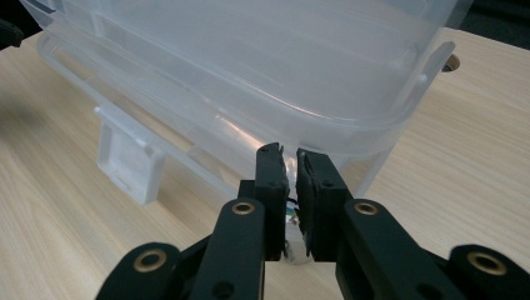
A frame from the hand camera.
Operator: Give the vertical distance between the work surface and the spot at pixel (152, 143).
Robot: 9.9 cm.
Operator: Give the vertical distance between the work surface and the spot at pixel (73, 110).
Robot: 0.0 cm.
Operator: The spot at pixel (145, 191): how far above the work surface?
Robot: 6.4 cm.
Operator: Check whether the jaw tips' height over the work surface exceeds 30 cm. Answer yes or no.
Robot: No.
